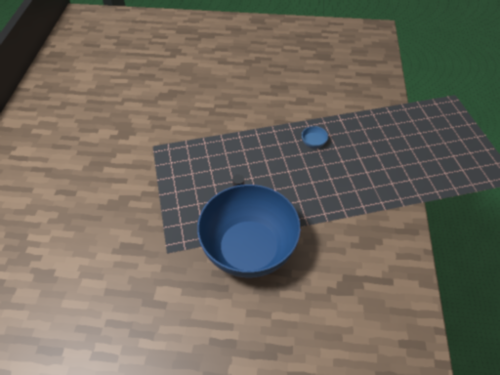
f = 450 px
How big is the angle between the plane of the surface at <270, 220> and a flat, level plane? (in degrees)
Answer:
46°.
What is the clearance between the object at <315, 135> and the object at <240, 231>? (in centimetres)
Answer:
18 cm.
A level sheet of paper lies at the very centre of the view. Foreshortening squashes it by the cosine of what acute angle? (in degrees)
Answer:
37°.
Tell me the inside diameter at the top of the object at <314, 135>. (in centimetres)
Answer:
5 cm.
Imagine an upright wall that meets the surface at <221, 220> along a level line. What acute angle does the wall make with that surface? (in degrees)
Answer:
39°.
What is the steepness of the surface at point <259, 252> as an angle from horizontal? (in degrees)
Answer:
0°.
